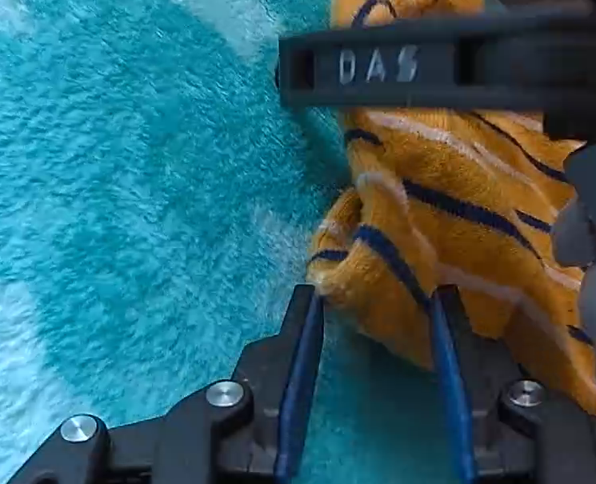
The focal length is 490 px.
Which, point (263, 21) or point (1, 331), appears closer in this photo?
point (1, 331)

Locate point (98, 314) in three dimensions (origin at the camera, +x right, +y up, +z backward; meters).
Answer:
(-0.050, -0.019, -0.115)

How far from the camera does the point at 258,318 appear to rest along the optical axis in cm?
14.1

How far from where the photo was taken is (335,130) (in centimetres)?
19.3

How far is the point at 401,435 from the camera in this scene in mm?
151

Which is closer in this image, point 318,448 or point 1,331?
point 1,331

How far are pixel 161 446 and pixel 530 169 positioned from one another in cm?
20.8

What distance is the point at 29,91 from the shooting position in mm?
122

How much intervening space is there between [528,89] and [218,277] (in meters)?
0.096

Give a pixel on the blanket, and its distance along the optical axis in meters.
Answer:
(22, 113), 0.119 meters

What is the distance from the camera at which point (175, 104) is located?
152 mm

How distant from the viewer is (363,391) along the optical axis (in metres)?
0.152

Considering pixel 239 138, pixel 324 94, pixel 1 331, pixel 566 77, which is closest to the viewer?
pixel 566 77

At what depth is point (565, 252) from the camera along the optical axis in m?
0.118

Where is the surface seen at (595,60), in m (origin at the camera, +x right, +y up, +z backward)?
(0.052, 0.031, -0.070)

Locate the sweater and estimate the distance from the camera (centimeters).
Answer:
(447,210), 14.4 centimeters

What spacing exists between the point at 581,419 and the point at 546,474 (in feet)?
0.048

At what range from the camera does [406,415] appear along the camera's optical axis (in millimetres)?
156

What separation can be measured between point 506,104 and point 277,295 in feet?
0.290
